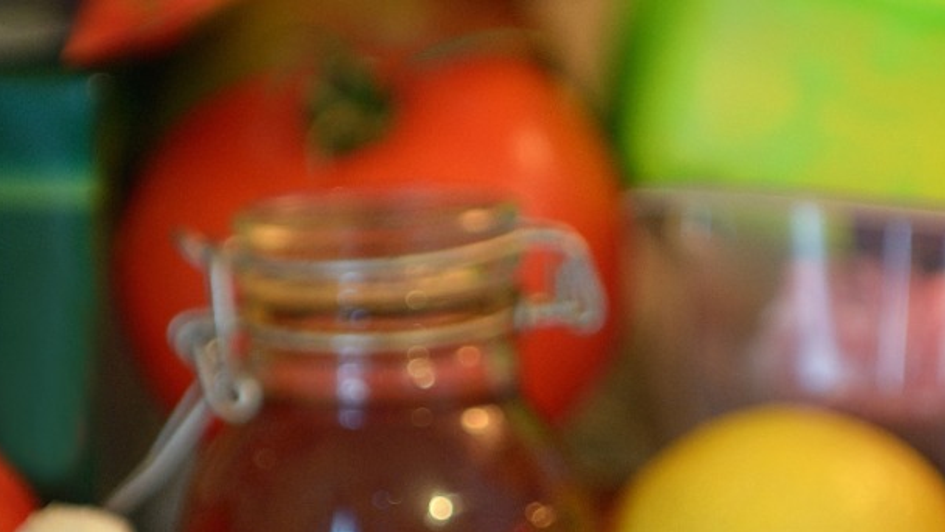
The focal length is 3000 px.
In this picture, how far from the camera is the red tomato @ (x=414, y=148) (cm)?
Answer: Roughly 56.2 centimeters.
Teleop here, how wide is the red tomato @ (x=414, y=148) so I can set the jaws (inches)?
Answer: The red tomato @ (x=414, y=148): about 3.7 inches.
